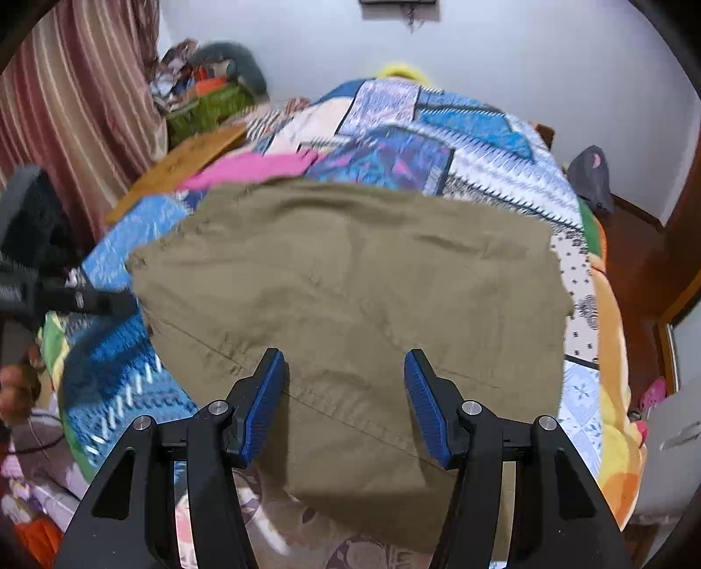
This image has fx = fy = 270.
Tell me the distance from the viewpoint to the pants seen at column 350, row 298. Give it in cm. 15.8 centimeters
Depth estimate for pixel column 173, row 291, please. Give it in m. 0.144 meters
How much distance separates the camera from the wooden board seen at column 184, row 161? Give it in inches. 27.7 inches
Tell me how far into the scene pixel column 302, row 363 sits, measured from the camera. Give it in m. 0.123 meters
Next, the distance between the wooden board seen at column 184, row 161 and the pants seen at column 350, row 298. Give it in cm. 86.6 centimeters
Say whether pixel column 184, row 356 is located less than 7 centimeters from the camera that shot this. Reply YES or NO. NO
